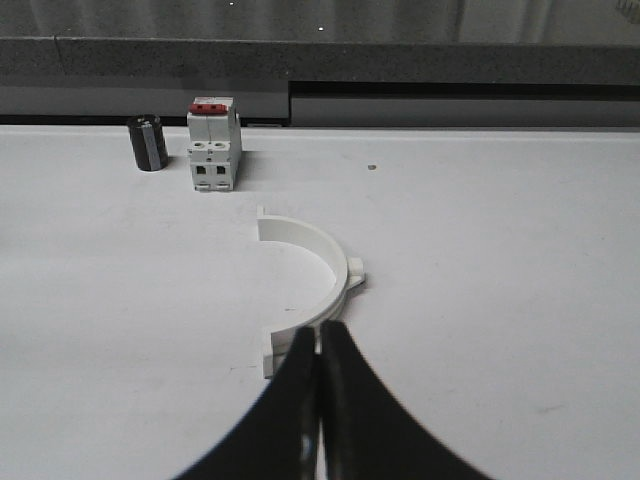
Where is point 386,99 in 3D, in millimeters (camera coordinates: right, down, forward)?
(77, -143, 547)

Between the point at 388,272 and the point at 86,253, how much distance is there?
0.744 feet

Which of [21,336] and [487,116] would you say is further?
[487,116]

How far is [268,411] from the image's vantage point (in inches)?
3.06

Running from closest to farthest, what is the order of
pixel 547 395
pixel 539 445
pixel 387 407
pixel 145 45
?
pixel 387 407, pixel 539 445, pixel 547 395, pixel 145 45

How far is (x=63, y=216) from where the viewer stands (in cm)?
41.1

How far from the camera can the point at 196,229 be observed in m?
0.400

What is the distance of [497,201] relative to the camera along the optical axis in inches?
17.27

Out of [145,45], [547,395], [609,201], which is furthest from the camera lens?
[145,45]

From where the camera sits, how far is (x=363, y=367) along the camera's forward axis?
0.302 feet

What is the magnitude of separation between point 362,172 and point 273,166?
88 mm

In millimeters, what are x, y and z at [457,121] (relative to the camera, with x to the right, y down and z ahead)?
(161, -122, 564)

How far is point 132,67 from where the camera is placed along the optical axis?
0.502 m

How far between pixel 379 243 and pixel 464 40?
248 millimetres

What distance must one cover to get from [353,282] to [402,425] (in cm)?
26.2

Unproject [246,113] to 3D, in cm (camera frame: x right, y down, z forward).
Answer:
(-7.9, -12.9, 55.2)

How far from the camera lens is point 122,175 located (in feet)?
1.525

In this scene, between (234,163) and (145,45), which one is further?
(145,45)

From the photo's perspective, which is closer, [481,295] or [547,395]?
[547,395]

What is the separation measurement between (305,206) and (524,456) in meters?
0.252

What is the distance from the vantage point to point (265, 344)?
0.920 ft

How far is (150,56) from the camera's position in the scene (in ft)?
1.623

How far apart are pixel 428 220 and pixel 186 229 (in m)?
0.200
